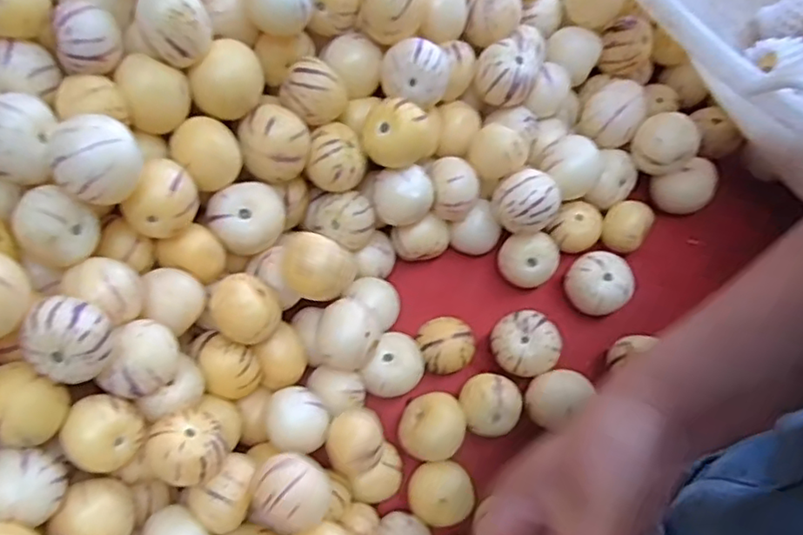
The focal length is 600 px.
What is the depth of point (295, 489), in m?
0.382
